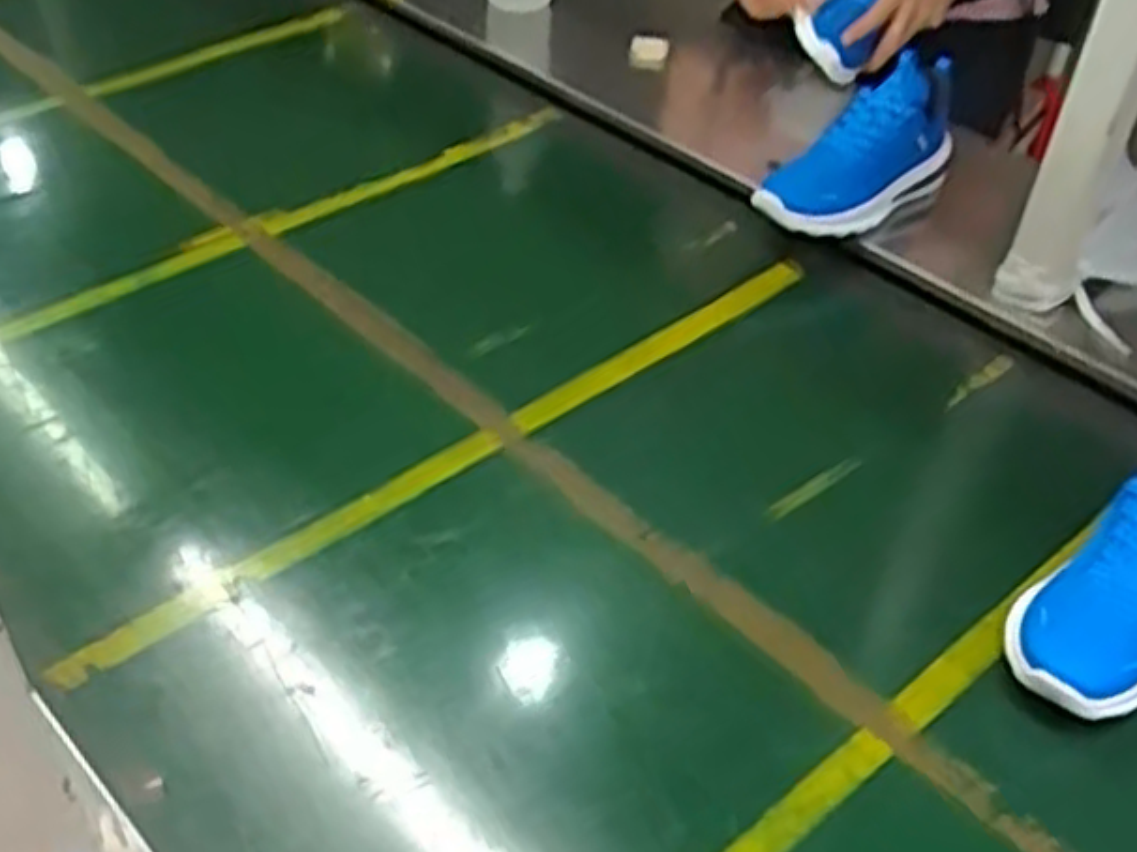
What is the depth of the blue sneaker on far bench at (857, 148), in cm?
104.9
